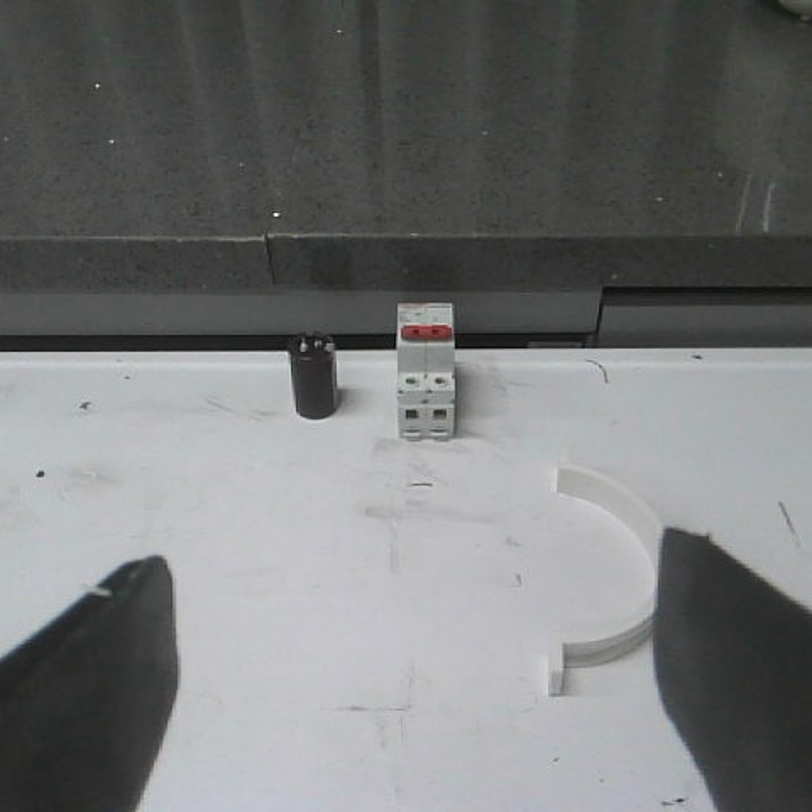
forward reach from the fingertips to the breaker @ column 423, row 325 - 38.8 cm.
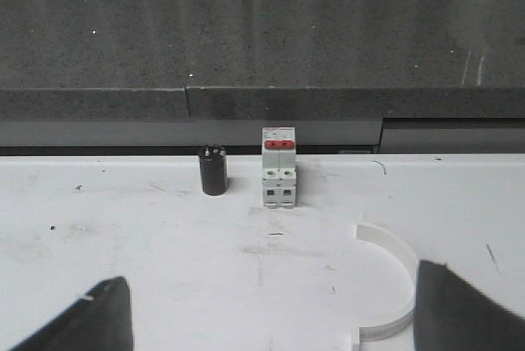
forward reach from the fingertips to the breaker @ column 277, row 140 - 39.0 cm.
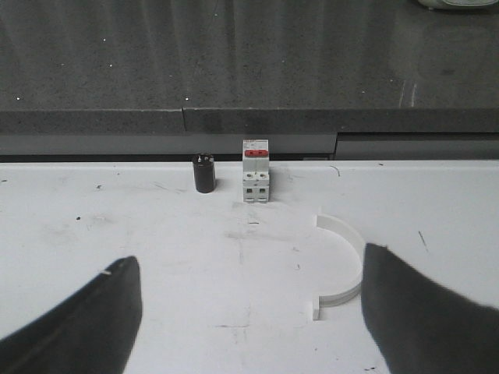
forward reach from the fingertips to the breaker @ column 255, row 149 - 38.6 cm.
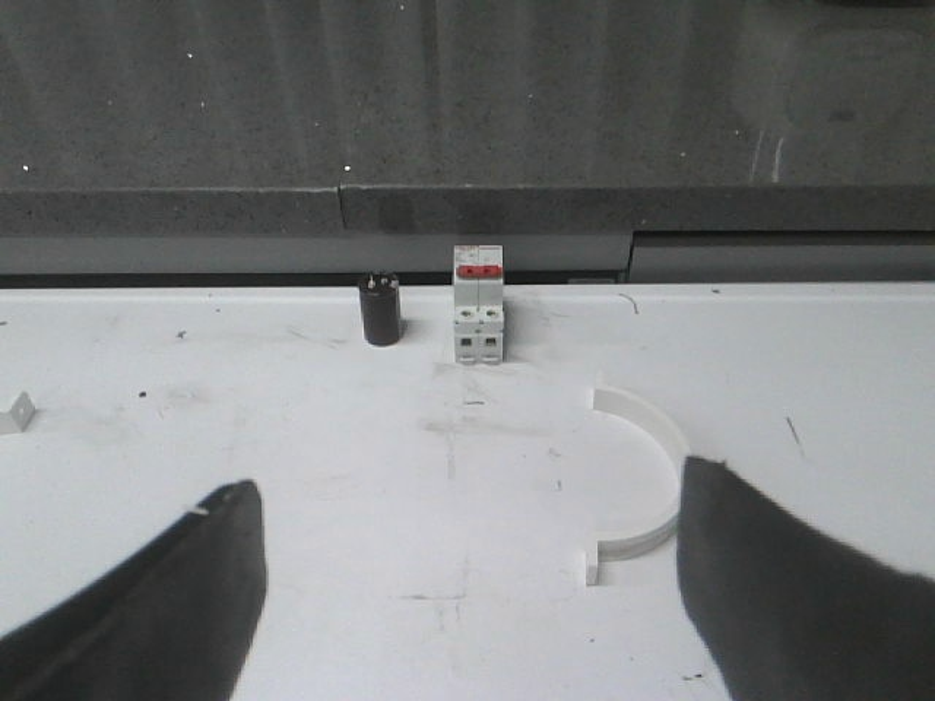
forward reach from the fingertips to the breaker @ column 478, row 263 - 38.8 cm.
